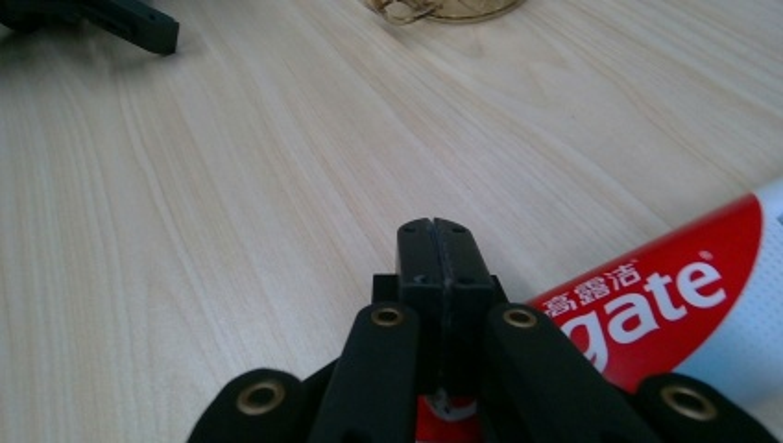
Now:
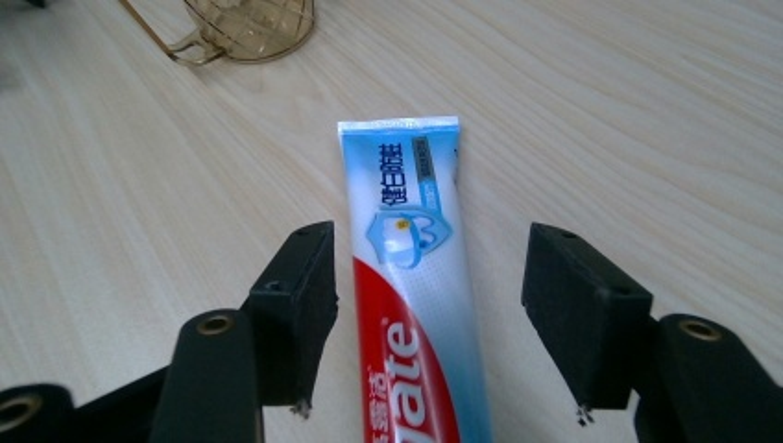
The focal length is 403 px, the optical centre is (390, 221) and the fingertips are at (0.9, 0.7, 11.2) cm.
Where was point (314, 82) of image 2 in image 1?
[551, 44]
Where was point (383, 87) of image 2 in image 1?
[653, 51]
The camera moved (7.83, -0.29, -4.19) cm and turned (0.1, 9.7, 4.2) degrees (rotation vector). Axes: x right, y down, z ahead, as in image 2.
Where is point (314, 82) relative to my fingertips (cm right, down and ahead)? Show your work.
In image 1: (551, 44)
Lens distortion: small
Corrected for the turn = (551, 44) rotated by (-0.1, -9.7, -4.2) degrees = (464, 45)
Parallax in x = 464 − 314 = 150 px
Pixels from centre = 464 − 390 = 74 px
Depth = (focal length × move right − pixels from centre × move ahead) ÷ parallax = (403 × 7.83 − 74 × (-4.19)) ÷ 150 = (3155.49 − (-310.06)) ÷ 150 = 3465.55 ÷ 150 = 23.1 cm
Right of the camera = (x − centre x) × depth ÷ focal length = (314 − 390) × 23.1 ÷ 403 = -4.4 cm
Down from the camera = (y − centre y) × depth ÷ focal length = (82 − 221) × 23.1 ÷ 403 = -8.0 cm
From the fingertips = (right, down, depth) − fingertips = (-4.4, -8.0, 23.1) − (0.9, 0.7, 11.2) = (-5.3, -8.7, 11.9) cm
Would closing now pinch that exact spot? no
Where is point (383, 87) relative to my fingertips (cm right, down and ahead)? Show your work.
In image 1: (653, 51)
Lens distortion: small
Corrected for the turn = (653, 51) rotated by (-0.1, -9.7, -4.2) degrees = (553, 51)
Parallax in x = 553 − 383 = 170 px
Pixels from centre = 553 − 390 = 163 px
Depth = (focal length × move right − pixels from centre × move ahead) ÷ parallax = (403 × 7.83 − 163 × (-4.19)) ÷ 170 = (3155.49 − (-682.97)) ÷ 170 = 3838.46 ÷ 170 = 22.6 cm
Right of the camera = (x − centre x) × depth ÷ focal length = (383 − 390) × 22.6 ÷ 403 = -0.4 cm
Down from the camera = (y − centre y) × depth ÷ focal length = (87 − 221) × 22.6 ÷ 403 = -7.5 cm
From the fingertips = (right, down, depth) − fingertips = (-0.4, -7.5, 22.6) − (0.9, 0.7, 11.2) = (-1.3, -8.2, 11.4) cm
Would closing now pinch that exact spot? no
